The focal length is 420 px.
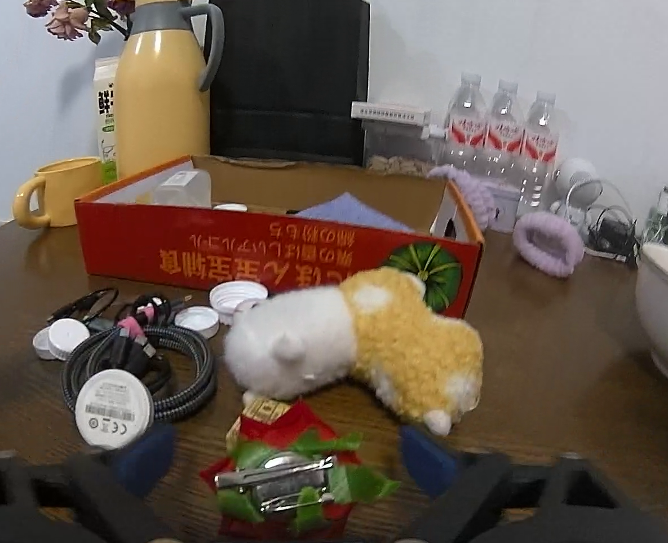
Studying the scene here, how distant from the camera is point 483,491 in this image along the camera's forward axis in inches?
2.77

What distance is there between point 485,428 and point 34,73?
3.782 ft

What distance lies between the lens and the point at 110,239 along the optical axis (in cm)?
31.8

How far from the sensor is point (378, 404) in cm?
22.7

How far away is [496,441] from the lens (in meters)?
0.205

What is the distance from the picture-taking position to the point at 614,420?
0.224 metres

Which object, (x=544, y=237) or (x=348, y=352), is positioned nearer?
(x=348, y=352)

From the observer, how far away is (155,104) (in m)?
0.489

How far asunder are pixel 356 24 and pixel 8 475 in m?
0.618

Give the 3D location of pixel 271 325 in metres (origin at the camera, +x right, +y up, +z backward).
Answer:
(-0.031, -0.027, -0.206)

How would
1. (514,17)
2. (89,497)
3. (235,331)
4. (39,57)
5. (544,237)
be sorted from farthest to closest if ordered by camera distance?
1. (39,57)
2. (514,17)
3. (544,237)
4. (235,331)
5. (89,497)

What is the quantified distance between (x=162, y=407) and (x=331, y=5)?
57.7 cm

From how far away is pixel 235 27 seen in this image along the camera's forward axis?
0.579m

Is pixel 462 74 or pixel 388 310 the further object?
pixel 462 74

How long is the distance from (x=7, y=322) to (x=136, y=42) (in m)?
0.412

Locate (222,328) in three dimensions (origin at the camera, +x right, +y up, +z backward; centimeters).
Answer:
(-7.6, -3.8, -27.9)

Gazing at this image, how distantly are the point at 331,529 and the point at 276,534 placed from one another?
1.8cm

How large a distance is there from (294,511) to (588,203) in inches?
26.88

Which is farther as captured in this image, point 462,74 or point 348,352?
point 462,74

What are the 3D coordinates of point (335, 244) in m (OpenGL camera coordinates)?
(0.001, 0.018, -0.289)

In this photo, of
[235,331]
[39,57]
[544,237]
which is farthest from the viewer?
[39,57]

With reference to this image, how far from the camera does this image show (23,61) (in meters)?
0.754

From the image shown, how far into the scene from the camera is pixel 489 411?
0.228 meters
